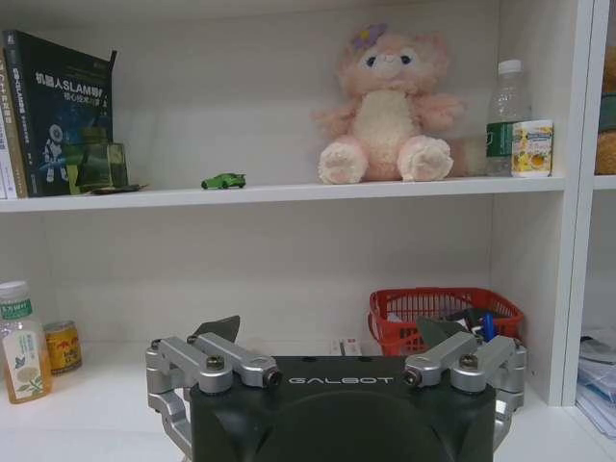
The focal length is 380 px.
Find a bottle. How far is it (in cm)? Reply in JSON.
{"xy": [18, 342], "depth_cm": 62.4}
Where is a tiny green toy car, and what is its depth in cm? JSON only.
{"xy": [222, 180], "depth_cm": 60.2}
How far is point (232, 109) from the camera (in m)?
0.759
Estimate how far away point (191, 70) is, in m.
0.751
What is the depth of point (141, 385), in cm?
67.6
